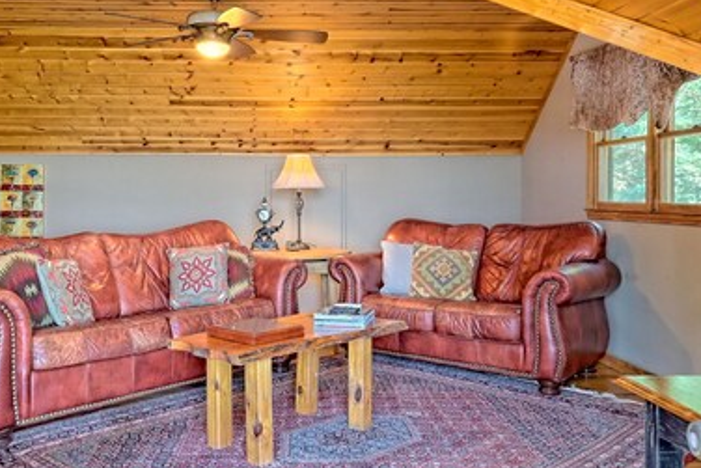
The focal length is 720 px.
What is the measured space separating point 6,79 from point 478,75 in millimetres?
3567

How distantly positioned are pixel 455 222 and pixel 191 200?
7.71 ft

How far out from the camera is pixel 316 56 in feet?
17.2

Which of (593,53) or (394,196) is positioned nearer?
(593,53)

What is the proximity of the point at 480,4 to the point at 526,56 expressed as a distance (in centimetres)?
78

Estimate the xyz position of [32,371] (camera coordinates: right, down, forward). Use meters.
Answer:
(-1.52, 0.66, 3.33)

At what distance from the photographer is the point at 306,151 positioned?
6.25 metres

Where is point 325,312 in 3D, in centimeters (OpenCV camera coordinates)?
(-13, 40, 365)

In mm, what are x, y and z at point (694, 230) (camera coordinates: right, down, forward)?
(1860, -20, 4104)

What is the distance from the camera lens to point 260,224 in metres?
6.26

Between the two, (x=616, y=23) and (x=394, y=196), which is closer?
(x=616, y=23)

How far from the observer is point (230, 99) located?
563 centimetres

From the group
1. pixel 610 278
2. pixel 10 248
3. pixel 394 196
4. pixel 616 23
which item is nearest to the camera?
pixel 616 23

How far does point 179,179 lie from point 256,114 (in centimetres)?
97

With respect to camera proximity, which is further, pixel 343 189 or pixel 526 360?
pixel 343 189

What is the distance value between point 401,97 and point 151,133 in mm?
2101

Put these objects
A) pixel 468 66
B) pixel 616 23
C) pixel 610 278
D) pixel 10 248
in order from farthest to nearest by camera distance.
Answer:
1. pixel 468 66
2. pixel 610 278
3. pixel 10 248
4. pixel 616 23

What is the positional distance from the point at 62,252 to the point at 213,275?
93 cm

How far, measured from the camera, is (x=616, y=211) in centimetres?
485

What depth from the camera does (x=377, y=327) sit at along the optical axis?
362cm

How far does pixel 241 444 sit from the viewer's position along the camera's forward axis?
10.7 feet

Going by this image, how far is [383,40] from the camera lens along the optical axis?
5.17 metres

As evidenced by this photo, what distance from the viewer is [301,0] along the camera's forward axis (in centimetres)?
461
